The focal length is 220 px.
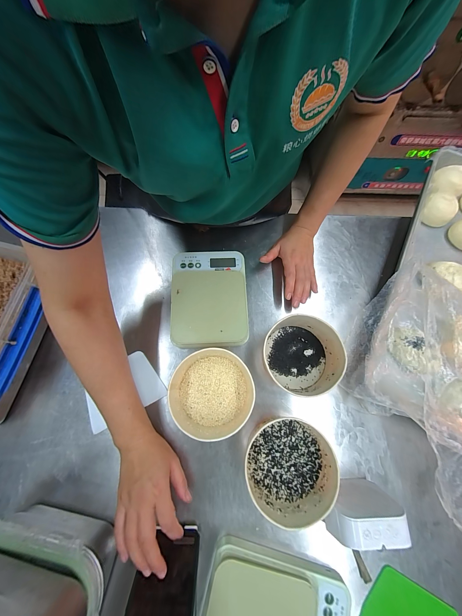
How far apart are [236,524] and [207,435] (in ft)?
0.503

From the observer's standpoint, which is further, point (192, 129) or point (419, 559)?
point (419, 559)

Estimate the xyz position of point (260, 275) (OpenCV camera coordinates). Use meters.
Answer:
(0.062, -0.069, 0.471)

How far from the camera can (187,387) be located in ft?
1.263

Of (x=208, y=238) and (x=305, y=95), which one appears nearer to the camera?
(x=305, y=95)

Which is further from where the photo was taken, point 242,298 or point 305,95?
point 242,298

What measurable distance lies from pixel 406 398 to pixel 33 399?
0.639 metres

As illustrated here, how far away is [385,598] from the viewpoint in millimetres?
322

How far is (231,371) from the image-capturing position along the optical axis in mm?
398

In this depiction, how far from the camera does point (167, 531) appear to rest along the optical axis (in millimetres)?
285

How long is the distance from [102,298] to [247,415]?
268 mm

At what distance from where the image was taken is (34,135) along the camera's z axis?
160 millimetres

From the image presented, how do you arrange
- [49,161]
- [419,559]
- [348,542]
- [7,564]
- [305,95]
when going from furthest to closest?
[419,559], [348,542], [7,564], [305,95], [49,161]

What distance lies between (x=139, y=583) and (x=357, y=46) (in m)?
0.618

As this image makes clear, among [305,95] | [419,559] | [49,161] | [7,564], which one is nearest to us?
[49,161]

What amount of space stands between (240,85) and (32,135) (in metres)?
0.162

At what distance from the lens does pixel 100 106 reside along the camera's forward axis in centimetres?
16.8

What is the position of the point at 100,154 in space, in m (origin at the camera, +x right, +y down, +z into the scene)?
(-0.119, -0.140, 0.201)

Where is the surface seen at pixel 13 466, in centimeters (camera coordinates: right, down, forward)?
(-35.7, 25.8, 36.1)

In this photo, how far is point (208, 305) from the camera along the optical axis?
41.3 centimetres

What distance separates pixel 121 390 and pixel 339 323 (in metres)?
0.408

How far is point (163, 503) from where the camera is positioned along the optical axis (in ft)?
0.957

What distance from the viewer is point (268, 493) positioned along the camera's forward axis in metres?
0.339
